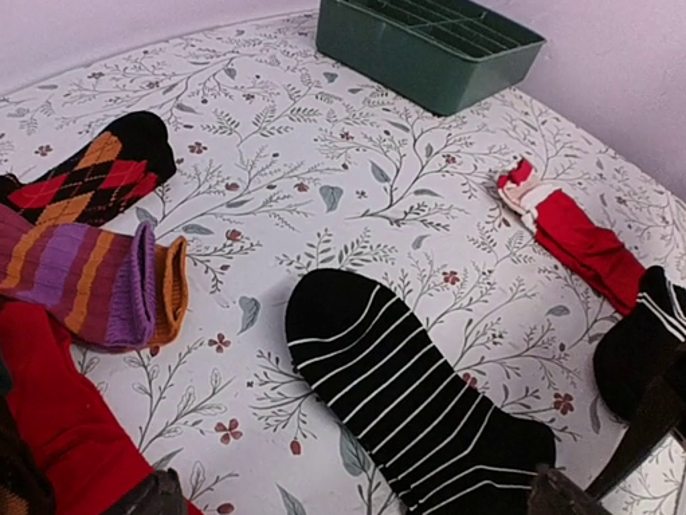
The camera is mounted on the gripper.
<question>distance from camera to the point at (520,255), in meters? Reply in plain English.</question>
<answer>The point at (520,255) lies at roughly 0.367 meters from the camera.</answer>
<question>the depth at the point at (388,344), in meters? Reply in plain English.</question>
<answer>From the viewpoint of this photo, the point at (388,344) is 0.265 meters away.</answer>
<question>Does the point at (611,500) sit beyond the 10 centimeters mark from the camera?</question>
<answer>Yes</answer>
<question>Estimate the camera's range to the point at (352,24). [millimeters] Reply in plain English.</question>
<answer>Looking through the camera, the point at (352,24) is about 504 millimeters away.</answer>
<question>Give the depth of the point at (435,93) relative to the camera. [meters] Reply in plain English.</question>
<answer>The distance between the lens and the point at (435,93) is 0.488 meters.</answer>
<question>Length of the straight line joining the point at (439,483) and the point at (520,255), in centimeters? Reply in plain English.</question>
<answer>The point at (439,483) and the point at (520,255) are 21.7 centimeters apart.</answer>
